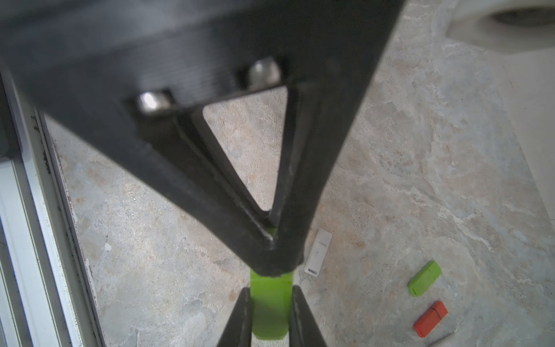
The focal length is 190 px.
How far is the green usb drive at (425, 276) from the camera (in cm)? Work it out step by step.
Physical size ≈ 5.8 cm
Endpoints: (410, 292), (438, 265)
Size in the image = sqrt((438 - 410)^2 + (292 - 265)^2) = 39 px
Depth = focal length * physical size / size in the image = 190 * 5.8 / 39 = 28.3 cm
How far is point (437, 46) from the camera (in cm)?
34.6
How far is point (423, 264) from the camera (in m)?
0.288
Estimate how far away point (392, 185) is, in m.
0.296
